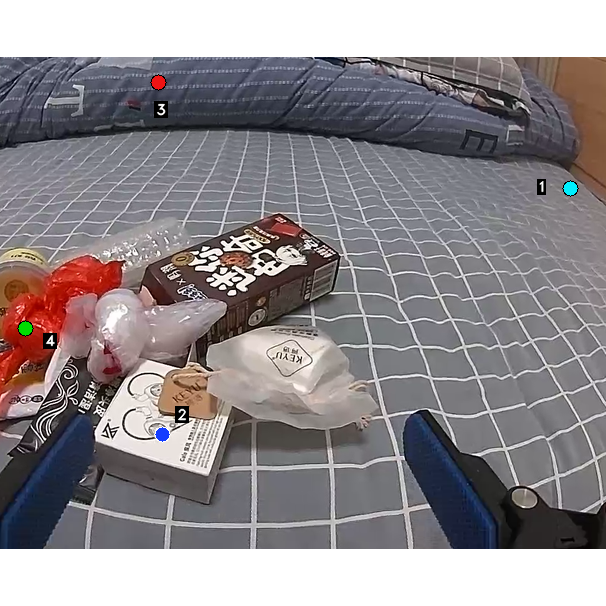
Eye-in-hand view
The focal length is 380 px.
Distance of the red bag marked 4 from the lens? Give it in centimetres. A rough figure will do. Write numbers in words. Twenty-two centimetres.
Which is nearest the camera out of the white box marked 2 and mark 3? The white box marked 2.
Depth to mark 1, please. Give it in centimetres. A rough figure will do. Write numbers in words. Eighty-nine centimetres.
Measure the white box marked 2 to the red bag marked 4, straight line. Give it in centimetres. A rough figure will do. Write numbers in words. Fourteen centimetres.
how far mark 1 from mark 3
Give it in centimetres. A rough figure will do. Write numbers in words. One hundred fifteen centimetres.
